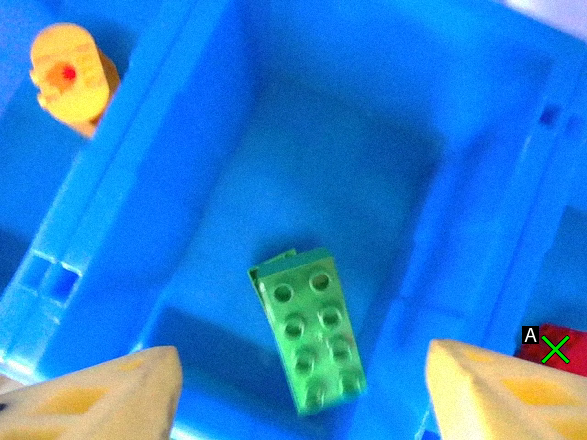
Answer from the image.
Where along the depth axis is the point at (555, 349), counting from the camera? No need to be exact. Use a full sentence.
In camera coordinates, the point at (555, 349) has a depth of 22 cm.
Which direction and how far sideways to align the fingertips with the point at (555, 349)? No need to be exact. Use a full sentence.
The lateral move that lines the hand up with the point at (555, 349) is 16 cm to the right.
